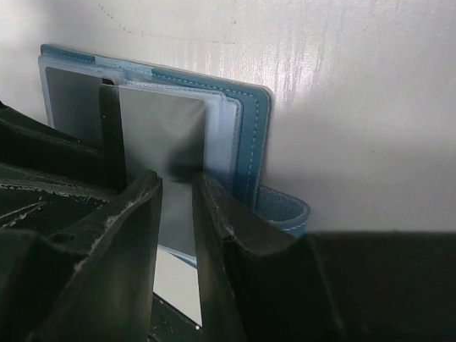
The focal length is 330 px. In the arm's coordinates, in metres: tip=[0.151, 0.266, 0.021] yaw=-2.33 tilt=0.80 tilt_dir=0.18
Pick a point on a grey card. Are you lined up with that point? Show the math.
Grey card: at (163, 125)
Where the gripper would land if lowered vertically: (184, 173)
Error right in the picture ≈ -0.011 m
Error up in the picture ≈ 0.021 m
Picture right, in the arm's axes = (cos(yaw), sin(yaw)) = (cos(-2.33), sin(-2.33)) = (-0.688, -0.725)
Picture up, in the arm's axes = (-sin(yaw), cos(yaw)) = (0.725, -0.688)
Move = error right × picture right + error up × picture up = -0.011 × (-0.688, -0.725) + 0.021 × (0.725, -0.688) = (0.023, -0.006) m
Target = tip + move = (0.151, 0.266) + (0.023, -0.006) = (0.174, 0.260) m
Length of the move = √(0.023² + (-0.006)²) = 0.024 m
Lined up (within 0.02 m)? 0.024 ≥ 0.02, so no
